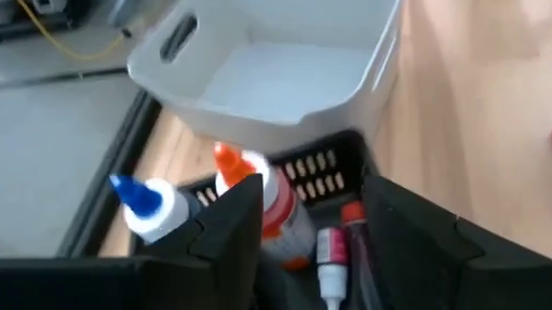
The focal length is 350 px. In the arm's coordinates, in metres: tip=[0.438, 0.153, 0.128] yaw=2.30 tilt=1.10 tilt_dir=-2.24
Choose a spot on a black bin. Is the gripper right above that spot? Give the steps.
Black bin: at (312, 167)
Where the gripper would land: (370, 300)
Gap right in the picture ≈ -0.020 m
Gap up in the picture ≈ 0.073 m
Picture right, in the arm's axes = (cos(yaw), sin(yaw)) = (cos(2.30), sin(2.30)) = (-0.666, 0.746)
Picture up, in the arm's axes = (-sin(yaw), cos(yaw)) = (-0.746, -0.666)
Move = gap right · picture right + gap up · picture up = -0.020 · (-0.666, 0.746) + 0.073 · (-0.746, -0.666) = (-0.041, -0.064) m
Goal = tip + move = (0.438, 0.153) + (-0.041, -0.064) = (0.397, 0.089) m
Distance to move = √((-0.041)² + (-0.064)²) = 0.076 m
Lined up (within 0.02 m)? 0.076 ≥ 0.02, so no
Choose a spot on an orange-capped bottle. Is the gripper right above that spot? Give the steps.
Orange-capped bottle: at (284, 217)
Where the gripper would land: (370, 300)
Gap right in the picture ≈ -0.030 m
Gap up in the picture ≈ 0.025 m
Picture right, in the arm's axes = (cos(yaw), sin(yaw)) = (cos(2.30), sin(2.30)) = (-0.666, 0.746)
Picture up, in the arm's axes = (-sin(yaw), cos(yaw)) = (-0.746, -0.666)
Move = gap right · picture right + gap up · picture up = -0.030 · (-0.666, 0.746) + 0.025 · (-0.746, -0.666) = (0.001, -0.039) m
Goal = tip + move = (0.438, 0.153) + (0.001, -0.039) = (0.439, 0.114) m
Distance to move = √(0.001² + (-0.039)²) = 0.039 m
Lined up (within 0.02 m)? 0.039 ≥ 0.02, so no
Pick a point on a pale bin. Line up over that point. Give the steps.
Pale bin: at (281, 96)
Where the gripper would land: (370, 300)
Gap right in the picture ≈ -0.051 m
Gap up in the picture ≈ 0.178 m
Picture right, in the arm's axes = (cos(yaw), sin(yaw)) = (cos(2.30), sin(2.30)) = (-0.666, 0.746)
Picture up, in the arm's axes = (-sin(yaw), cos(yaw)) = (-0.746, -0.666)
Move = gap right · picture right + gap up · picture up = -0.051 · (-0.666, 0.746) + 0.178 · (-0.746, -0.666) = (-0.099, -0.157) m
Goal = tip + move = (0.438, 0.153) + (-0.099, -0.157) = (0.339, -0.004) m
Distance to move = √((-0.099)² + (-0.157)²) = 0.186 m
Lined up before the move (within 0.02 m)? 0.186 ≥ 0.02, so no
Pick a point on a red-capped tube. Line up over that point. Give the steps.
Red-capped tube: at (335, 252)
Where the gripper would land: (370, 300)
Gap right in the picture ≈ -0.015 m
Gap up in the picture ≈ 0.024 m
Picture right, in the arm's axes = (cos(yaw), sin(yaw)) = (cos(2.30), sin(2.30)) = (-0.666, 0.746)
Picture up, in the arm's axes = (-sin(yaw), cos(yaw)) = (-0.746, -0.666)
Move = gap right · picture right + gap up · picture up = -0.015 · (-0.666, 0.746) + 0.024 · (-0.746, -0.666) = (-0.008, -0.027) m
Goal = tip + move = (0.438, 0.153) + (-0.008, -0.027) = (0.430, 0.126) m
Distance to move = √((-0.008)² + (-0.027)²) = 0.028 m
Lined up before the move (within 0.02 m)? 0.028 ≥ 0.02, so no
